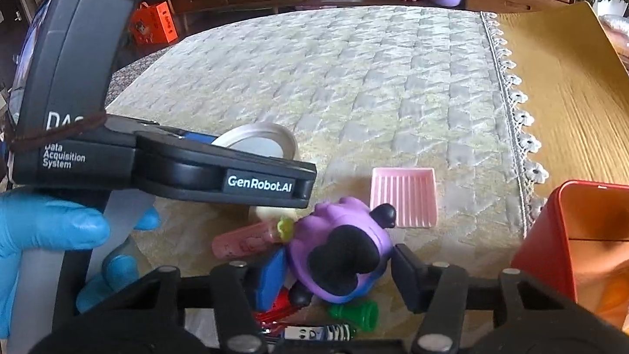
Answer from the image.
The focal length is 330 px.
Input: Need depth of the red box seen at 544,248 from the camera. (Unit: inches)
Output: 4.8in
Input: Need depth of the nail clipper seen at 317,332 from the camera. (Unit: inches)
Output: 5.9in
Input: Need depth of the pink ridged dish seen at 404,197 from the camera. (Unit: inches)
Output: 8.0in
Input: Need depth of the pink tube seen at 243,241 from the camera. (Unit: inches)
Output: 6.7in
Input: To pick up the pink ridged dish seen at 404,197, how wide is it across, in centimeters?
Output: 4.2cm
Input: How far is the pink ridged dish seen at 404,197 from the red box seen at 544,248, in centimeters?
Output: 9.8cm
